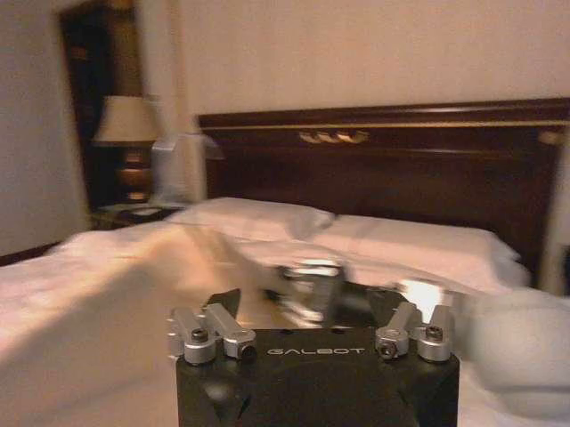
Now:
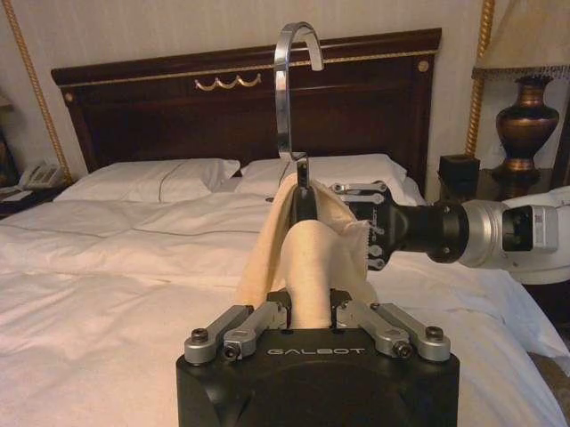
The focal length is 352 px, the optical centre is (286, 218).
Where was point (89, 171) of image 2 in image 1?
[205, 201]
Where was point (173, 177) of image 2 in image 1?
[264, 217]
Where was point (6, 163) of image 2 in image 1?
[149, 184]
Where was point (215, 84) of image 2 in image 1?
[323, 138]
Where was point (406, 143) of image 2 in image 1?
[521, 224]
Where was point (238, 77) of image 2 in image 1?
[345, 134]
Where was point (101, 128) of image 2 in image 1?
[222, 166]
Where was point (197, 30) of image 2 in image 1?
[315, 89]
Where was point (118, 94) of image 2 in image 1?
[241, 139]
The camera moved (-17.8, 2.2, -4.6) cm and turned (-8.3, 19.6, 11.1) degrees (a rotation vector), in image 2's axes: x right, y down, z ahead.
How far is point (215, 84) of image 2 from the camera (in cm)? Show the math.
Same point in image 1: (323, 138)
Lens distortion: small
Without the rotation = (323, 138) rotated by (8.3, -19.6, -11.1) degrees = (177, 85)
Parallax in x = 177 - 215 = -38 px
Pixels from centre = 177 - 286 = -109 px
Depth = (focal length * move right - pixels from centre * move ahead) / parallax = (352 * (-17.8) - (-109) * (-4.6)) / (-38) = (-6265.6 - 501.4) / (-38) = -6767 / (-38) = 178.1 cm
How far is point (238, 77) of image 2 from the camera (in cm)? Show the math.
Same point in image 1: (345, 134)
Lens distortion: small
Without the rotation = (345, 134) rotated by (8.3, -19.6, -11.1) degrees = (200, 78)
Parallax in x = 200 - 238 = -38 px
Pixels from centre = 200 - 286 = -86 px
Depth = (focal length * move right - pixels from centre * move ahead) / parallax = (352 * (-17.8) - (-86) * (-4.6)) / (-38) = (-6265.6 - 395.6) / (-38) = -6661.2 / (-38) = 175.3 cm
